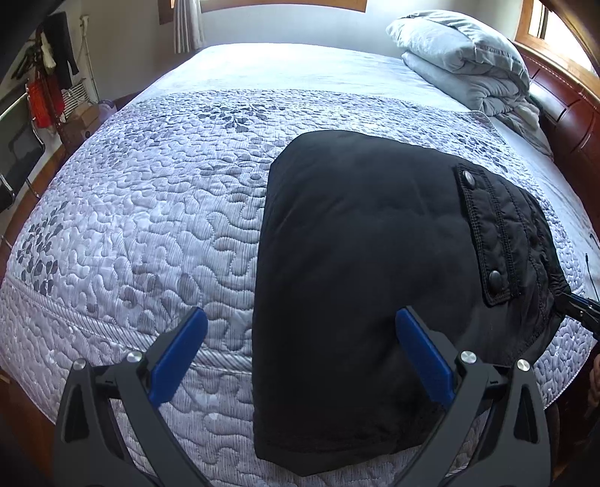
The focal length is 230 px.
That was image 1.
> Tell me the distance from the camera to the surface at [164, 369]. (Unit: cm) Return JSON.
{"estimate_cm": 6.4}
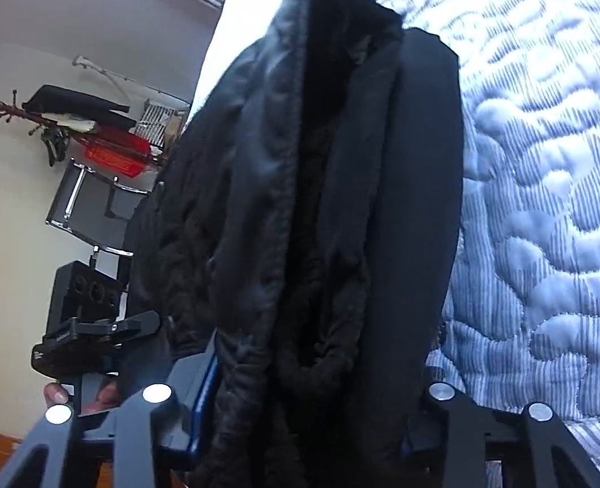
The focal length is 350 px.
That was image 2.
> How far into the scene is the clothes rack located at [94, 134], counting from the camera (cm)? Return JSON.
{"estimate_cm": 204.6}
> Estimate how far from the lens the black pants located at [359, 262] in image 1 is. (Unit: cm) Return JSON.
{"estimate_cm": 13.4}
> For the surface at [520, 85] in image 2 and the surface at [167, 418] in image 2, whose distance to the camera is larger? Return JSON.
{"estimate": "surface at [520, 85] in image 2"}
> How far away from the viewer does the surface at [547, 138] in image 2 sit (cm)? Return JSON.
{"estimate_cm": 10.8}
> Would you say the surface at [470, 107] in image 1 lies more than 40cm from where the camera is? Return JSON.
{"estimate": true}
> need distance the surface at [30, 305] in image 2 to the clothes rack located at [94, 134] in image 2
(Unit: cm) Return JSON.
{"estimate_cm": 129.8}
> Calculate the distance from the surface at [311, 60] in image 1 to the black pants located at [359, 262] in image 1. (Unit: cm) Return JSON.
{"estimate_cm": 106.6}
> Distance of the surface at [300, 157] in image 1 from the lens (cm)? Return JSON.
{"estimate_cm": 18.8}
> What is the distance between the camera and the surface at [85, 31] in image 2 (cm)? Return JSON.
{"estimate_cm": 198.6}
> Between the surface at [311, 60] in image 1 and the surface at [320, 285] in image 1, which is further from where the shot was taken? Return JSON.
{"estimate": "surface at [311, 60] in image 1"}
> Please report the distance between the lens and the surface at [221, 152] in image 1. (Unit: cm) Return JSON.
{"estimate_cm": 31.5}
